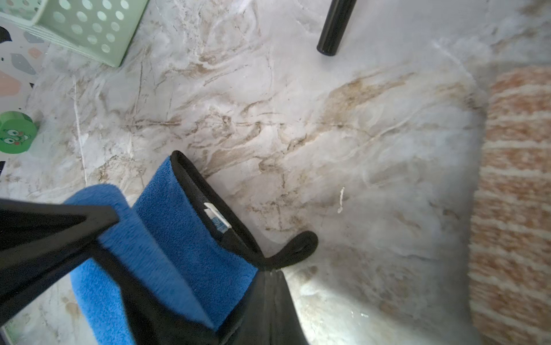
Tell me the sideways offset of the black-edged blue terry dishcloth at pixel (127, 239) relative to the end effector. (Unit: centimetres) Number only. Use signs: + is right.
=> -8.2
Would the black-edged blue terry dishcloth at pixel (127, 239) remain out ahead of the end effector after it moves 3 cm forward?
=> No
